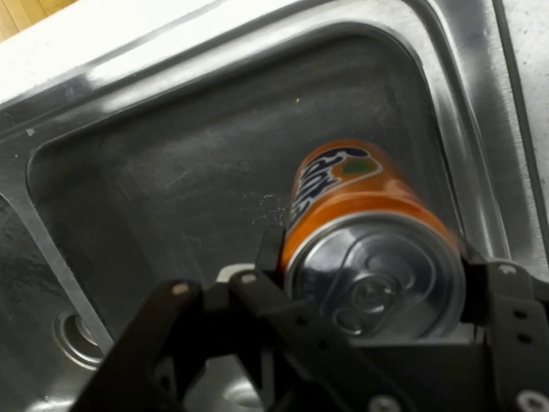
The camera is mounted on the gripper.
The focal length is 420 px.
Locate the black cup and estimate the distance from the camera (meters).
not visible
